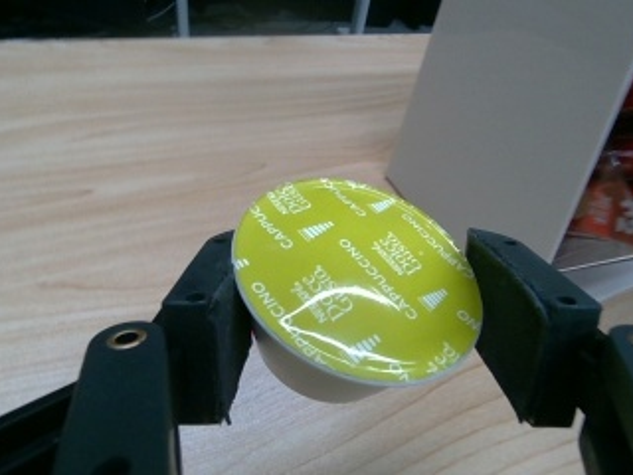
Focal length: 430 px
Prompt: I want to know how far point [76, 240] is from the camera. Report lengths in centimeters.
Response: 20.6 cm

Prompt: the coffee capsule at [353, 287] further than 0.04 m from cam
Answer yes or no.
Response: yes

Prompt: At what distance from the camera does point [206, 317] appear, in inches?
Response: 2.7 in

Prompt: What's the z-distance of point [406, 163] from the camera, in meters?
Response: 0.253 m

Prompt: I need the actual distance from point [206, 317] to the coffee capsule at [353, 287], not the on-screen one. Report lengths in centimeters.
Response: 2.5 cm

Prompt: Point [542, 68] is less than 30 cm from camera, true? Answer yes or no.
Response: yes

